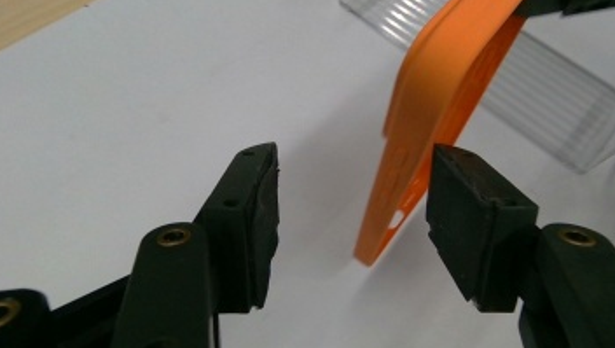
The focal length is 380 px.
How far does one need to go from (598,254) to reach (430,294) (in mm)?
183

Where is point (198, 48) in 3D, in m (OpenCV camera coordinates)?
(-0.090, -0.104, 0.320)

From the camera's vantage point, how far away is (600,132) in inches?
11.28

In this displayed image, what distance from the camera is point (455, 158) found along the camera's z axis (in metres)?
0.09

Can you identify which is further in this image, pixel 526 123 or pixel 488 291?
pixel 526 123

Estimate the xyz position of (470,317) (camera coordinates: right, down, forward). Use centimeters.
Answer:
(10.1, 8.9, 22.8)

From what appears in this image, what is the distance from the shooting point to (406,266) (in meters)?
0.24

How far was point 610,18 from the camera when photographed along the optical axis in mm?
346

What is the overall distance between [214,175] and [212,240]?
195 millimetres

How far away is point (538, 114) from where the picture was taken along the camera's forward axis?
0.29 meters

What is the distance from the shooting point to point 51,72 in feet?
1.00

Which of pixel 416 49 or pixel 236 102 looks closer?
pixel 416 49

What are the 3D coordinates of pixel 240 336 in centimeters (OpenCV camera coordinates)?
(-3.9, 9.5, 22.3)

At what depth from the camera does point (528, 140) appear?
0.935 feet

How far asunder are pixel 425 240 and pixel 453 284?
32 mm

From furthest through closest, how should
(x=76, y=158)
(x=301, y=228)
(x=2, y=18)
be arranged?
(x=2, y=18) > (x=76, y=158) > (x=301, y=228)

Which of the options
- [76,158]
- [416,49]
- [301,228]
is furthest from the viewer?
[76,158]

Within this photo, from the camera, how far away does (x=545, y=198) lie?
26.4 centimetres

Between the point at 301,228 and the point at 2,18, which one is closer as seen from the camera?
the point at 301,228

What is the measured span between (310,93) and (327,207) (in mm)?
97

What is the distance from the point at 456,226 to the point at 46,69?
33.9cm

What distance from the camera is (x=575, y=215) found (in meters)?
0.26

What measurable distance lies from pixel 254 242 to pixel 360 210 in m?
0.18
